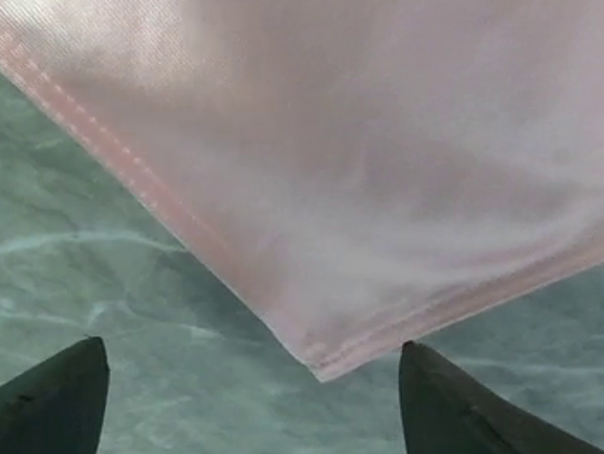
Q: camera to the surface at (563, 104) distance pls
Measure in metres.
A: 0.142 metres
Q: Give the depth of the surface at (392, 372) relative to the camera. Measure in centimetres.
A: 19.6 centimetres
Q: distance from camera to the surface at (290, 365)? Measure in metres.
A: 0.195 metres
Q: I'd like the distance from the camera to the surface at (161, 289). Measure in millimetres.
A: 175 millimetres
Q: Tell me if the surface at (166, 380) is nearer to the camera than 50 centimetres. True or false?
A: True
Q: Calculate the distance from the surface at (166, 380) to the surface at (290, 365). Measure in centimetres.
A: 3.8 centimetres
